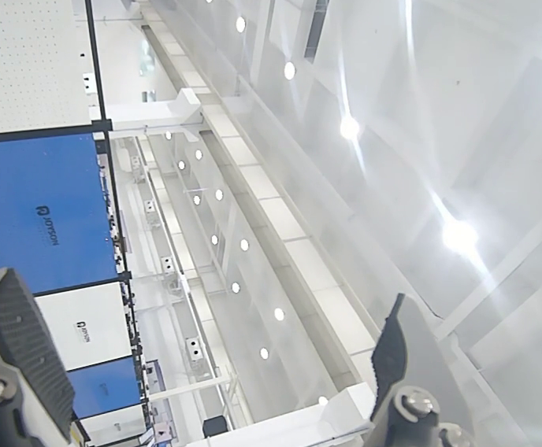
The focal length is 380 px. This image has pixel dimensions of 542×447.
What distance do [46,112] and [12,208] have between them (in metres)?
0.751

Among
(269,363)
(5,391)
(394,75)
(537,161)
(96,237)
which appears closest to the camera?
(5,391)

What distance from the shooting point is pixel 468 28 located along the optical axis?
4.820 meters

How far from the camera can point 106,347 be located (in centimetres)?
375.1

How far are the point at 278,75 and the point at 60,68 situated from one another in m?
6.373

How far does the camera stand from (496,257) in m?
4.955

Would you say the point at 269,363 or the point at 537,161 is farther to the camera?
the point at 269,363

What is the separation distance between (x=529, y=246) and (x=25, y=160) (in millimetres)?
5057

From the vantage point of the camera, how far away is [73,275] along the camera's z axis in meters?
2.993

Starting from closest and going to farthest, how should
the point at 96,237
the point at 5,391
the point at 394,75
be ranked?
the point at 5,391, the point at 96,237, the point at 394,75

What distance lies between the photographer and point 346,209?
22.552ft

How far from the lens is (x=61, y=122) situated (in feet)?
7.228

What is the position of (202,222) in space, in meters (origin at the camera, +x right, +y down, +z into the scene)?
(-1.617, -0.037, 9.046)

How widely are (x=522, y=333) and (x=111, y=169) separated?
496.2 cm

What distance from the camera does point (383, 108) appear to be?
6035 mm

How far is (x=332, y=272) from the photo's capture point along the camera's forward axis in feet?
23.933

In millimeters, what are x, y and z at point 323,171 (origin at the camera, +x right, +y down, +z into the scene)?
(938, -937, 7343)

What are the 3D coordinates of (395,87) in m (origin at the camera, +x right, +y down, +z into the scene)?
(1.699, -1.861, 5.801)

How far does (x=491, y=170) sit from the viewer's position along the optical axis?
486.0 cm

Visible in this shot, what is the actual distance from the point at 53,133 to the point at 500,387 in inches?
229.76

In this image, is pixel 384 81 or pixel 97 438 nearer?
pixel 97 438

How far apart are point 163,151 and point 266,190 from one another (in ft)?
10.192

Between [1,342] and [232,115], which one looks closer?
[1,342]
